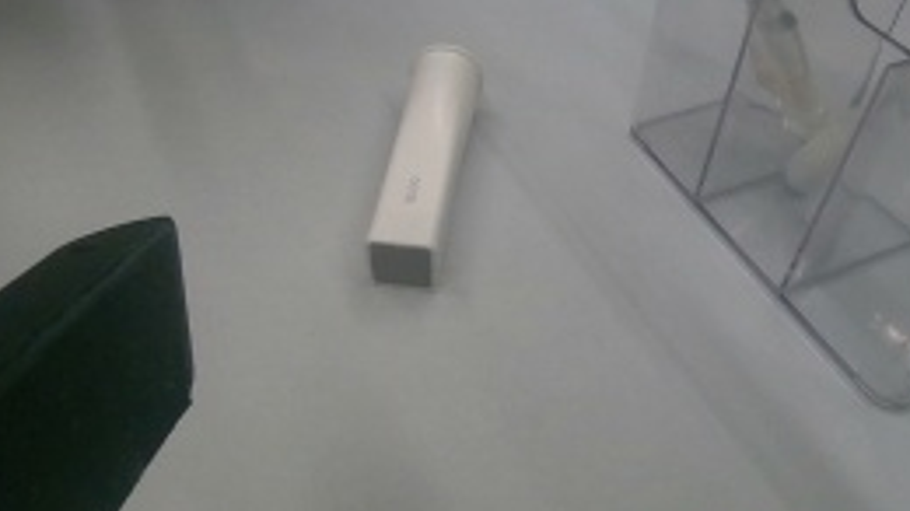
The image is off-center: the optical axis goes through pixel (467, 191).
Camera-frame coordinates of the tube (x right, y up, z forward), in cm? (-1.4, 0.8, 22.5)
